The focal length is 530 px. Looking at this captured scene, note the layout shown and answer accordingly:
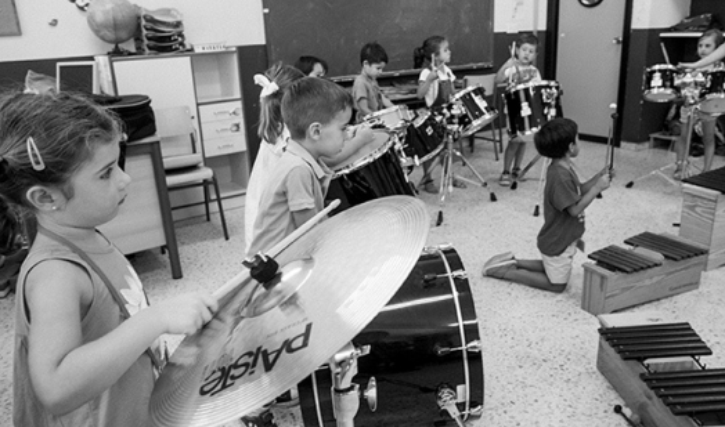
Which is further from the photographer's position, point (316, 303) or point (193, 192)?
point (193, 192)

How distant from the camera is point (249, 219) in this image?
2.02 metres

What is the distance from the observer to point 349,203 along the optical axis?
83.7 inches

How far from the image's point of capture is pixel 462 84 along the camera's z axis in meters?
4.64

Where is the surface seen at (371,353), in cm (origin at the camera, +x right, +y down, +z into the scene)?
(3, 37, 145)

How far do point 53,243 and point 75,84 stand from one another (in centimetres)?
288

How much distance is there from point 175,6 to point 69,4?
0.65 metres

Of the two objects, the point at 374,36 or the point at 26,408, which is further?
the point at 374,36

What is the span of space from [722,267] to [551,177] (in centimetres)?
112

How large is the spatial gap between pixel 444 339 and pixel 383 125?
5.76 feet

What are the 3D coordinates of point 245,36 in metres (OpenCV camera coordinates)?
(-0.89, -1.36, 4.09)

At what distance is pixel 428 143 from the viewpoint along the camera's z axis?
3405 millimetres

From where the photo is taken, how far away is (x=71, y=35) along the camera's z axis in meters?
3.50

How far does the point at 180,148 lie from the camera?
146 inches

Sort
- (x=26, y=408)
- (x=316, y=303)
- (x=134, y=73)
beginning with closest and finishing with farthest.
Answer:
(x=316, y=303) → (x=26, y=408) → (x=134, y=73)

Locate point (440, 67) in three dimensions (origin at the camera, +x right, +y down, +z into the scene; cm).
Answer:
(64, -119, 423)

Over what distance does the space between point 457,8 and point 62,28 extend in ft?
11.0

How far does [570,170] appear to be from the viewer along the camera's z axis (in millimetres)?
2300

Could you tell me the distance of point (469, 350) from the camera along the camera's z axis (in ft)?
4.81

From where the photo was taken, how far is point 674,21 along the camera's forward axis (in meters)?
4.78

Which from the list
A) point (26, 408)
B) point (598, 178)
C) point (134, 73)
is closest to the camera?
point (26, 408)

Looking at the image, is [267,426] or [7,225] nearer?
[7,225]

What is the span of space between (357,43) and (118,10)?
1.94 metres
